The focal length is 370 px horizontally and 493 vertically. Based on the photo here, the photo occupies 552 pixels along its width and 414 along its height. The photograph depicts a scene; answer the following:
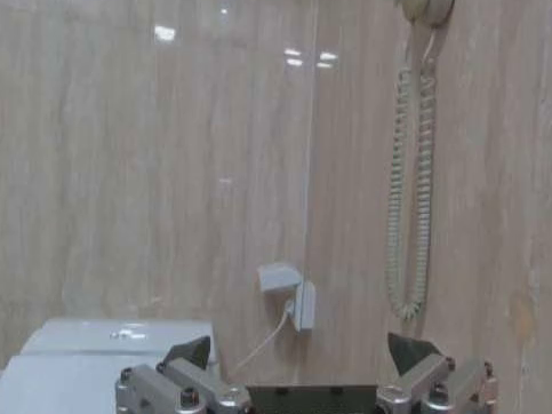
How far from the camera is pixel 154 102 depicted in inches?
40.56

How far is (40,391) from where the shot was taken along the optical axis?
614mm

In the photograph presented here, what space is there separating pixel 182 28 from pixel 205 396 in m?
1.046

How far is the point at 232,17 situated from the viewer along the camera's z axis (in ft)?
3.538

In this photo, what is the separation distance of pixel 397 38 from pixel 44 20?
2.982 feet

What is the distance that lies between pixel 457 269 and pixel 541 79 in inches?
6.52

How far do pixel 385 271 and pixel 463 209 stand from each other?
194 mm

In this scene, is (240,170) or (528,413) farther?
(240,170)

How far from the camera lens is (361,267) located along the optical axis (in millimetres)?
691

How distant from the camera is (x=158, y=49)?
3.427 ft

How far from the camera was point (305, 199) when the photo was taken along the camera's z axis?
3.470 ft

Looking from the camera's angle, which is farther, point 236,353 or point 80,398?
point 236,353

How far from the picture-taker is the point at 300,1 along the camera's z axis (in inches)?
43.52

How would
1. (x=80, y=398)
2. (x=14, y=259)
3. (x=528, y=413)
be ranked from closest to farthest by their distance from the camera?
1. (x=528, y=413)
2. (x=80, y=398)
3. (x=14, y=259)

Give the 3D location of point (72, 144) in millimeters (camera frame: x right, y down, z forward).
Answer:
(-528, -120, 992)

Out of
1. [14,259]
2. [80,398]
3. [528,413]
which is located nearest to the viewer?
[528,413]

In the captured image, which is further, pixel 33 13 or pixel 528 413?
pixel 33 13

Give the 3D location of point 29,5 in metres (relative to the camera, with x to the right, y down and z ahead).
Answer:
(-0.638, -0.390, 1.004)

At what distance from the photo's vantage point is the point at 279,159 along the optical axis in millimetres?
1058

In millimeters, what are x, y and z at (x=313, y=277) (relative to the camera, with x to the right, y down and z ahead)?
(104, 145, 1009)

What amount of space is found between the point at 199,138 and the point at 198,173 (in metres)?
0.071

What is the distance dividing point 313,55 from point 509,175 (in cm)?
82.0

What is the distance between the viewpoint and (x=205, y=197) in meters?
1.023
